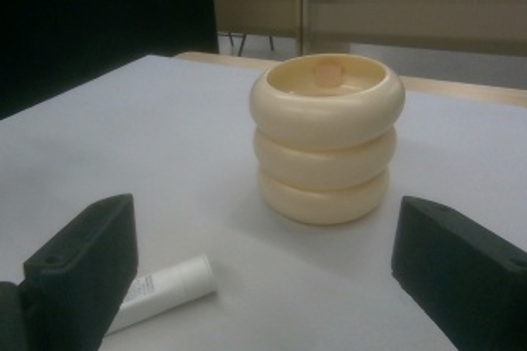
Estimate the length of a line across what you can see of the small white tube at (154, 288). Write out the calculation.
True span: about 2.3 cm
Endpoints: (149, 275), (163, 310)
Span in pixels = sqrt((163 - 149)^2 + (310 - 275)^2) = 38 px
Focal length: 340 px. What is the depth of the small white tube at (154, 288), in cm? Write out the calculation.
Distance from the camera = focal length * true span / span in pixels = 340 * 2.3 / 38 = 20.6 cm
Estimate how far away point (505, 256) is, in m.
0.065
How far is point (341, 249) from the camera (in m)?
0.242
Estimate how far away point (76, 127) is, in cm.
44.4
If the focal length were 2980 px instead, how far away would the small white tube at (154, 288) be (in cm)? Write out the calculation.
Distance from the camera = focal length * true span / span in pixels = 2980 * 2.3 / 38 = 180.4 cm
